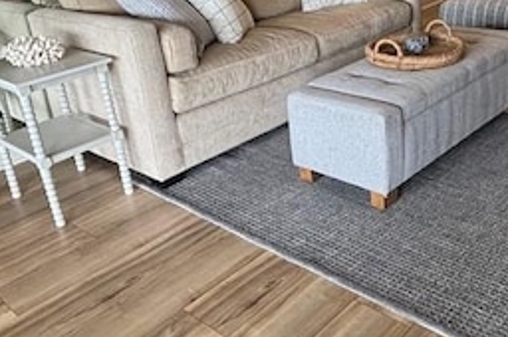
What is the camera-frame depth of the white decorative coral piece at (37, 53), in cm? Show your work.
Edges: (1, 55), (65, 48)
True size across the view ≈ 25.5 cm
Size in the image = √((65 - 1)² + (55 - 48)²) = 64 px
Focal length ≈ 580 px
Depth = focal length × true size / size in the image = 580 × 25.5 / 64 = 231.1 cm
